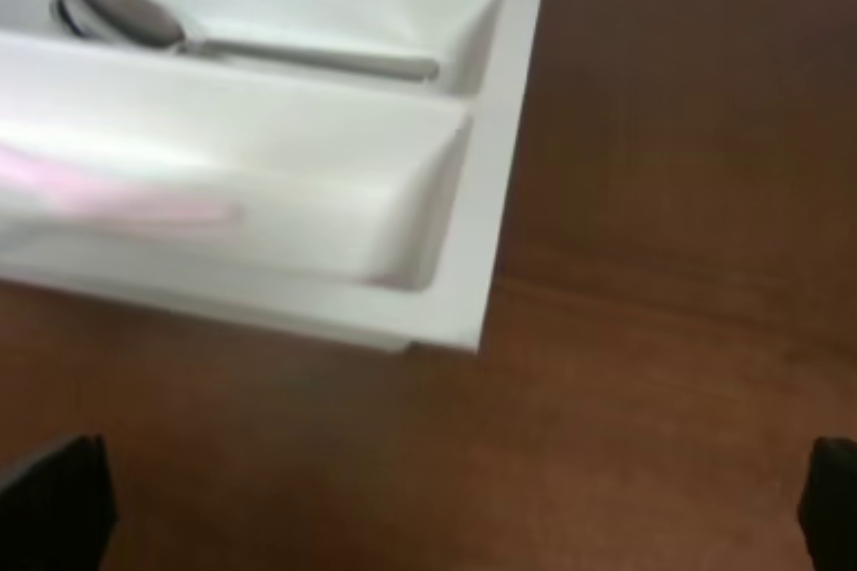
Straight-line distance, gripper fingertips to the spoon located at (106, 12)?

33.1 cm.

